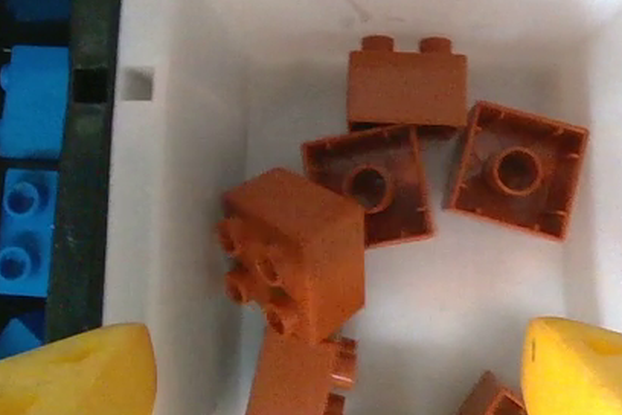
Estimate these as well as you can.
Prompt: If the orange-brown lego at (519, 170) is handed over to where the blue block at (34, 80) sits, which way does it travel in the image, left or right? Answer in JSON.
Response: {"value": "left"}

Prompt: To correct an aim that landed on the blue block at (34, 80) when the orange-brown lego at (519, 170) was the target, which way in the image should it move, right or left? Answer in JSON.
Response: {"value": "right"}

